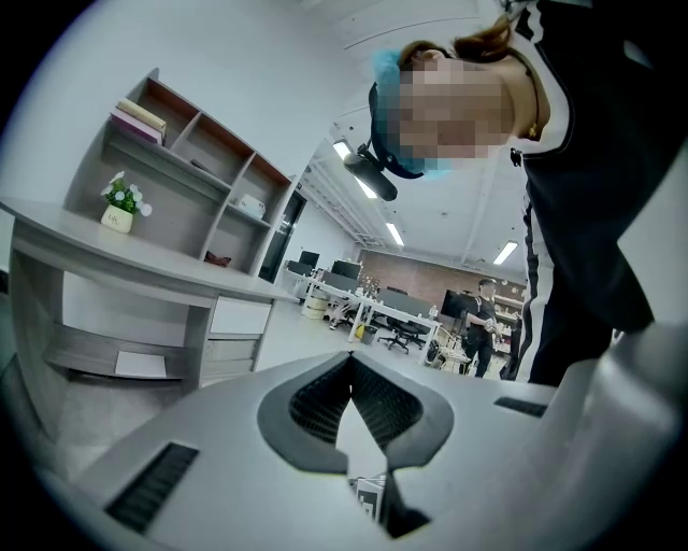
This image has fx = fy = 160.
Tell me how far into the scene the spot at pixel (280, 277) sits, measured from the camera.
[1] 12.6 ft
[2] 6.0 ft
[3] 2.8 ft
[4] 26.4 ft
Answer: [1]
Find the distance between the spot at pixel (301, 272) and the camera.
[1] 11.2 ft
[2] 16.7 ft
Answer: [1]
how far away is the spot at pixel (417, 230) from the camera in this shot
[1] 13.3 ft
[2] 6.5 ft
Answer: [1]
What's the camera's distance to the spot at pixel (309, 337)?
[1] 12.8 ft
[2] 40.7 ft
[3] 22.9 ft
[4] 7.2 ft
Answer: [4]
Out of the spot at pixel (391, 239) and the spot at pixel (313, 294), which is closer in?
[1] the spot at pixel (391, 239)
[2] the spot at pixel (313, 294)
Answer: [2]
